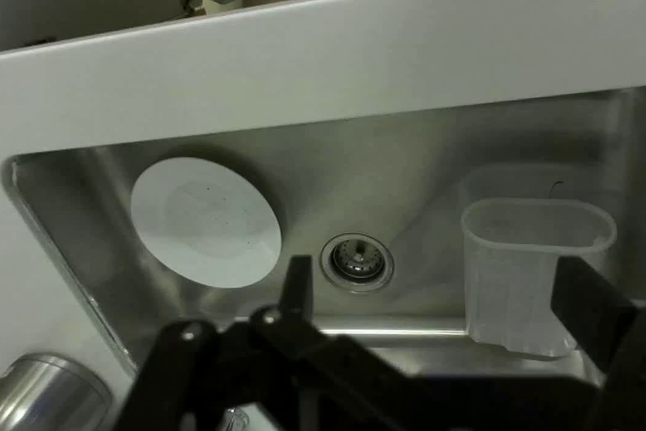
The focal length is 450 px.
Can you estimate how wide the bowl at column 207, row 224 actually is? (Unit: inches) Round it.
Maybe 9in.
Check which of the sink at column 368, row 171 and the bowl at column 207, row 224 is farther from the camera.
The bowl is farther.
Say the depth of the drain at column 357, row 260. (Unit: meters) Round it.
The camera is 0.69m from the drain at column 357, row 260.
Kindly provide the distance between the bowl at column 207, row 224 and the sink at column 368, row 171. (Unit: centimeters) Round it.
Just about 27cm.
